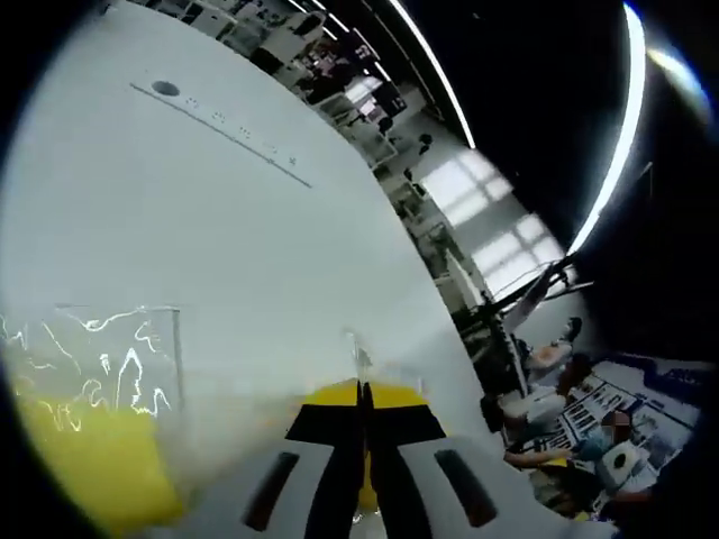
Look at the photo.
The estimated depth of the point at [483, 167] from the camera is 182 inches.
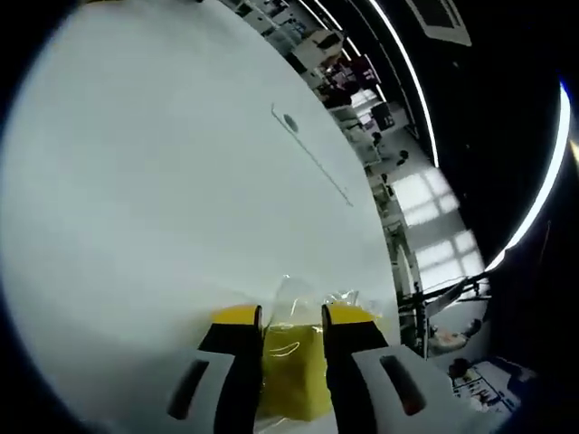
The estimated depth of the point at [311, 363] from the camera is 4 inches.
